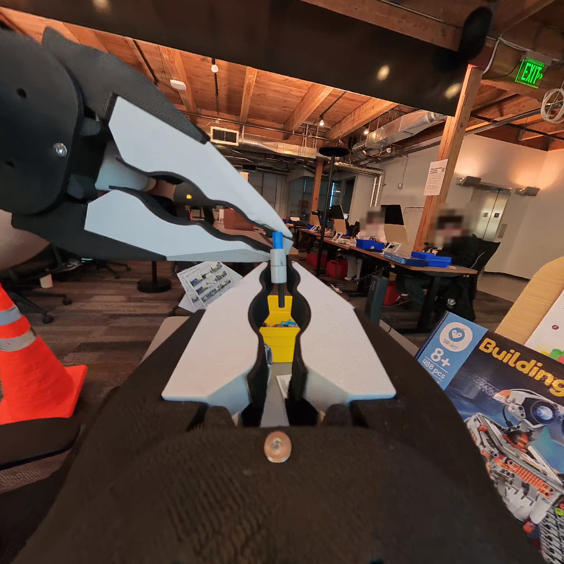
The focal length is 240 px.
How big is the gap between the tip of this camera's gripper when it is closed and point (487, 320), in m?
3.93

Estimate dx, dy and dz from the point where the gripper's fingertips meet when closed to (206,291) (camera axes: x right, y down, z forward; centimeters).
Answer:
(-54.1, 8.4, 154.5)

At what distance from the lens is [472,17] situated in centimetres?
236.6

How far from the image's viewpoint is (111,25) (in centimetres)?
203.6

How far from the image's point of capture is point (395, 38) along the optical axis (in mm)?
2477

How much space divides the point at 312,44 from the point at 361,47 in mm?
524

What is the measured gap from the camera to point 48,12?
194.8cm

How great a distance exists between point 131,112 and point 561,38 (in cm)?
525.4

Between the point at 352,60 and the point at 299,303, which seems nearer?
the point at 299,303

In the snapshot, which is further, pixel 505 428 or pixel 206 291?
pixel 206 291

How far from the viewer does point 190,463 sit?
48 millimetres

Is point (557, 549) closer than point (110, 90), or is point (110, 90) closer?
point (110, 90)

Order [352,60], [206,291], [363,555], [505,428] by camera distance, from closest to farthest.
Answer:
1. [363,555]
2. [505,428]
3. [206,291]
4. [352,60]

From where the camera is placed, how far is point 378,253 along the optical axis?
2696 millimetres

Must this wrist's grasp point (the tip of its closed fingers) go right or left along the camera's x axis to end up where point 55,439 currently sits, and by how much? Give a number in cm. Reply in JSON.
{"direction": "left", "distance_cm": 41.2}

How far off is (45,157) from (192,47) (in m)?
3.05

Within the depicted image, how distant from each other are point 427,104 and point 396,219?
1509 millimetres

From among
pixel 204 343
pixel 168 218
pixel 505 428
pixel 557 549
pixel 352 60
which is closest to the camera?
pixel 204 343

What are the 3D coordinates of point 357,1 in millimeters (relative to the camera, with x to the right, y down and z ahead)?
(735, -2742, 2316)

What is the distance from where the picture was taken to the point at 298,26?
89.41 inches

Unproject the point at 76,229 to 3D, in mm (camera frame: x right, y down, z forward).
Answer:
(-102, -26, 117)

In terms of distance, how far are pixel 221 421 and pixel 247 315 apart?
4.0cm

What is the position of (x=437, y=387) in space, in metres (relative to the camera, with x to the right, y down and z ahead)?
(0.043, 0.029, 0.066)

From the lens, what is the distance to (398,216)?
2.46 m

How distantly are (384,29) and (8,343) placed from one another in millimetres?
3864

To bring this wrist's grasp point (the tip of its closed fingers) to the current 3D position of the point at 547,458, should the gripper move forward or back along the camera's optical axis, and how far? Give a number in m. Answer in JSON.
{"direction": "forward", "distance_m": 0.086}

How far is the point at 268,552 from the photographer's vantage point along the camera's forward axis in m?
0.04
